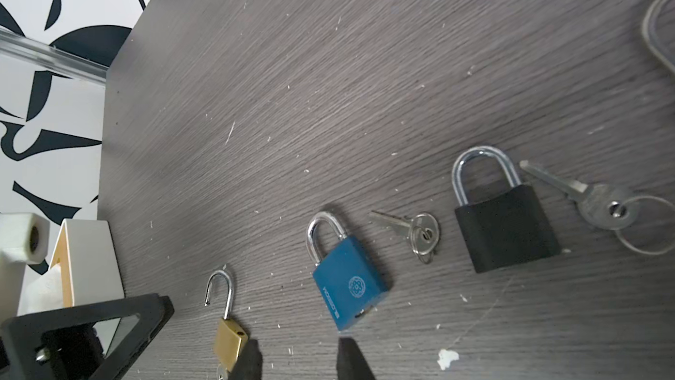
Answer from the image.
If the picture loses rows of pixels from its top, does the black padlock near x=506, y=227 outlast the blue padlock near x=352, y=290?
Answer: no
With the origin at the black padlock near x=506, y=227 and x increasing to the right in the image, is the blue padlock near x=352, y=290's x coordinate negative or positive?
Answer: negative
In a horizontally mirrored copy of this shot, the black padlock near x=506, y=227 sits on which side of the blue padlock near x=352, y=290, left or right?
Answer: left
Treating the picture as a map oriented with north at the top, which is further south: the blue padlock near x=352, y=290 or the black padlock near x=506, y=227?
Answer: the blue padlock
